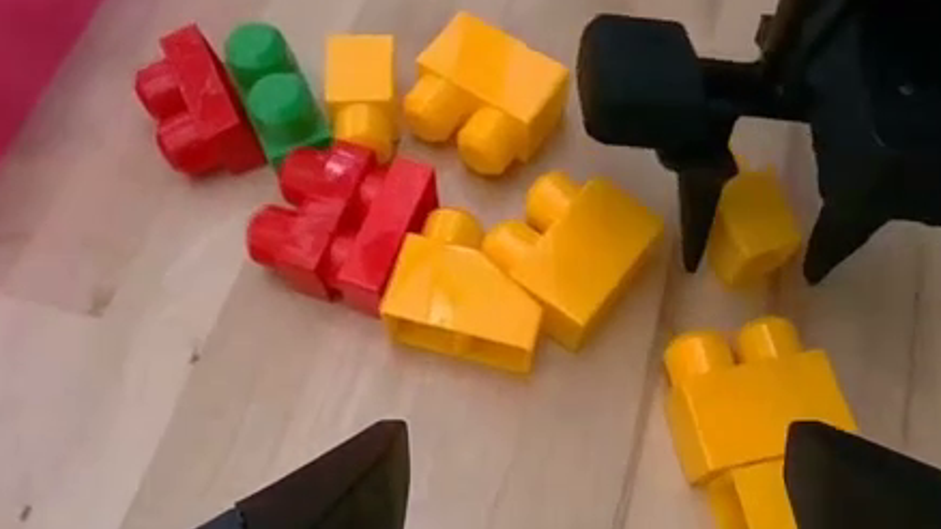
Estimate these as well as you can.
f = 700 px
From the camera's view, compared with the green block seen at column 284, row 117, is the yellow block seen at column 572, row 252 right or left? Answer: right
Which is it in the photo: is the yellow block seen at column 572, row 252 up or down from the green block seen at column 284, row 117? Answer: down
